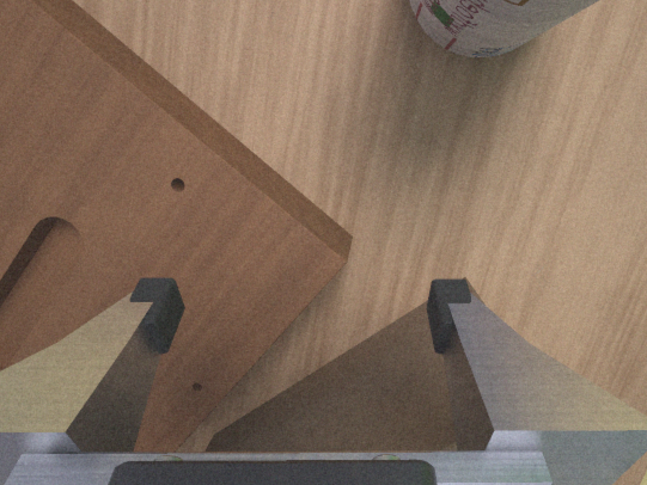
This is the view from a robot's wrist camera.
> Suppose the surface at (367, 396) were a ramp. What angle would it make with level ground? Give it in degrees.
about 90°
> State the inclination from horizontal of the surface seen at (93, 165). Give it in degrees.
about 0°
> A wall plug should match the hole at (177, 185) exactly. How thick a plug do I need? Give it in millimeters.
about 6 mm
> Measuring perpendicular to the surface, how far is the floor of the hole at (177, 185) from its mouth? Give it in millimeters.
about 9 mm
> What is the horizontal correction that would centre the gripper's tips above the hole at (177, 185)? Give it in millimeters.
about 64 mm
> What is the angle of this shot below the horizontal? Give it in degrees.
about 73°
